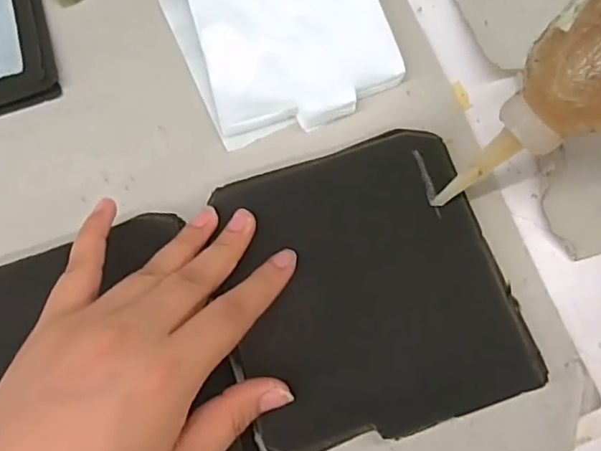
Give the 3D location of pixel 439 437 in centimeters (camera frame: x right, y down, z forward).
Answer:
(6.6, 9.6, 26.6)

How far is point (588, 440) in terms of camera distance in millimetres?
257

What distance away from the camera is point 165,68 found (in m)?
0.328

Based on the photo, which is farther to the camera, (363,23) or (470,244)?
(363,23)

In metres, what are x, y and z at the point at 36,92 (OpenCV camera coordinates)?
(-0.151, -0.079, 0.328)

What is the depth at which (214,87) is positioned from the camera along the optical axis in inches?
12.37

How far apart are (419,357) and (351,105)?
0.445 ft

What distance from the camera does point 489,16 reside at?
307mm

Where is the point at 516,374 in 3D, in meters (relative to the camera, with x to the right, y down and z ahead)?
(0.100, 0.067, 0.256)

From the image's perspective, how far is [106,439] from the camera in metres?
0.210

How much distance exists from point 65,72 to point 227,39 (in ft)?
0.330

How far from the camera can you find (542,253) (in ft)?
0.915

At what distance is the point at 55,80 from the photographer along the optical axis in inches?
13.04

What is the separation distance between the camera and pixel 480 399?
0.258 metres

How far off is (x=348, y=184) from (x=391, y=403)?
0.107m

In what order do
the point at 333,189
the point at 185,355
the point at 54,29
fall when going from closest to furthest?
the point at 185,355
the point at 333,189
the point at 54,29

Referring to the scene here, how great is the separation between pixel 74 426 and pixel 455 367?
0.159m

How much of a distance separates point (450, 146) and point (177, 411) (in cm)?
18.5

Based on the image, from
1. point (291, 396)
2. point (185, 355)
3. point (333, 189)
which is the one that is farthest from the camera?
point (333, 189)

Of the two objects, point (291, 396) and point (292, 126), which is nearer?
point (291, 396)

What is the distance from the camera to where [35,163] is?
320 millimetres

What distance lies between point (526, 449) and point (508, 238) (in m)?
0.098

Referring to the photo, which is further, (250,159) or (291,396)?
(250,159)
